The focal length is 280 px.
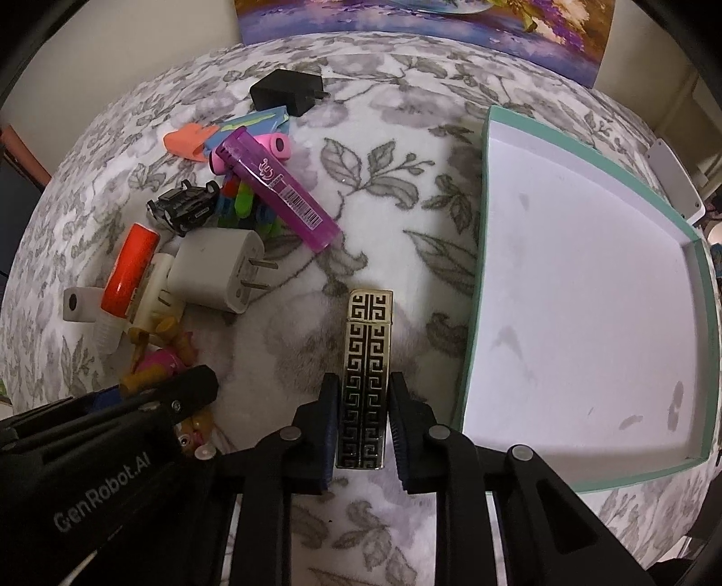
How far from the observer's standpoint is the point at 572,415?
0.11 m

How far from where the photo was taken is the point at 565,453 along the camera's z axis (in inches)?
4.22

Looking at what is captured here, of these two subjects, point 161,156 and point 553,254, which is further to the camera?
point 161,156

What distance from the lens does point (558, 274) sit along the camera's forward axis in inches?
5.29

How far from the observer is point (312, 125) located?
181mm

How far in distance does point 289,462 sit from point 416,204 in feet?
0.48

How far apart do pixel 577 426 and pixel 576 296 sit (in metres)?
0.08

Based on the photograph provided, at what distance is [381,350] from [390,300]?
0.073 ft

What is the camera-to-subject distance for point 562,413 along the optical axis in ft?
0.37

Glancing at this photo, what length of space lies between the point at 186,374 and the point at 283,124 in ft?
0.61

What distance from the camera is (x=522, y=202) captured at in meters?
0.15

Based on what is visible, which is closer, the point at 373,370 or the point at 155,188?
the point at 373,370

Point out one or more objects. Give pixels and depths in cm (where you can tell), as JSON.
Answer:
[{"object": "gold-and-black patterned lighter", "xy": [367, 374], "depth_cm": 11.2}, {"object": "purple lighter", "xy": [280, 189], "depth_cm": 12.4}, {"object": "teal-rimmed tray", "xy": [485, 253]}, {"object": "white plug adapter", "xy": [221, 266], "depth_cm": 12.1}, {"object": "floral blanket", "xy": [397, 113], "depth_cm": 17.9}]

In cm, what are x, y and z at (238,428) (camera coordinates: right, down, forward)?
(-6.3, 6.1, 12.4)

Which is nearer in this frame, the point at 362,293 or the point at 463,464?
the point at 463,464

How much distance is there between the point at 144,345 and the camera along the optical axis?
0.10 meters

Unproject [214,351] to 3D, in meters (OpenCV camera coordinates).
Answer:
(-0.079, 0.023, 0.136)

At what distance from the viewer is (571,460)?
10.5 centimetres
